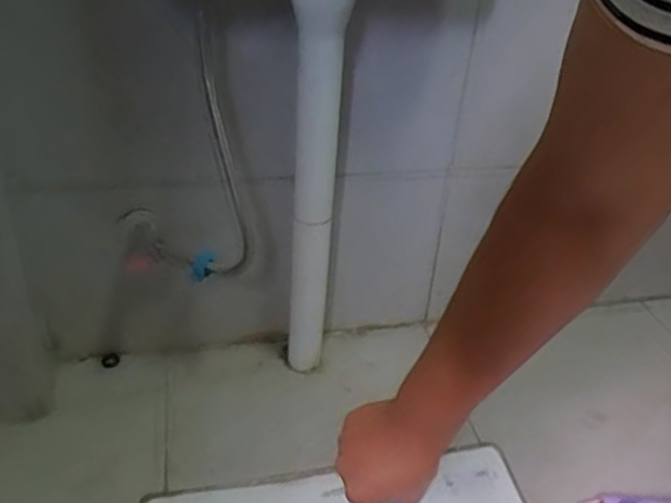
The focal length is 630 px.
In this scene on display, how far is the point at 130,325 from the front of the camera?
0.919 meters

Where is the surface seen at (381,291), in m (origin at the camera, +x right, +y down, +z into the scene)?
(0.072, 0.062, 0.984)

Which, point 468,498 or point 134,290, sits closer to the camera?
point 468,498

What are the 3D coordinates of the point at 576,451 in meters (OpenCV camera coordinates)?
(0.332, 0.276, 0.868)

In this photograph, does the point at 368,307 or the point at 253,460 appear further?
the point at 368,307

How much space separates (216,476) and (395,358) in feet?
1.073

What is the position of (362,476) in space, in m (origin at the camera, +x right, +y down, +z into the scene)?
(0.021, 0.177, 0.501)

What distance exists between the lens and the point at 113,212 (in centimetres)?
78.7

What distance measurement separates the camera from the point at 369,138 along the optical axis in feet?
2.639

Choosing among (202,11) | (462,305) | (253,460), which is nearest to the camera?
(462,305)

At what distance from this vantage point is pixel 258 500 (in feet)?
2.522

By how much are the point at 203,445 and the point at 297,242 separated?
287 mm

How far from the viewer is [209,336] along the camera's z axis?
958 millimetres

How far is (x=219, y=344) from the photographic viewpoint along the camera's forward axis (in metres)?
0.968

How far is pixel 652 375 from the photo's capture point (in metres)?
0.948

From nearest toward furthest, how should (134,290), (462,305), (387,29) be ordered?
(462,305) < (387,29) < (134,290)

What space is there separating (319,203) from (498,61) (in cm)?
29.6

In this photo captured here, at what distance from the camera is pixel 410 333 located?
1.021 m

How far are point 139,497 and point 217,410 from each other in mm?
144

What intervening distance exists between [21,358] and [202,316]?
9.67 inches

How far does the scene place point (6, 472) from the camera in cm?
77.4

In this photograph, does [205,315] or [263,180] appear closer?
[263,180]

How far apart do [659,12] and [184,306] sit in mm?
780
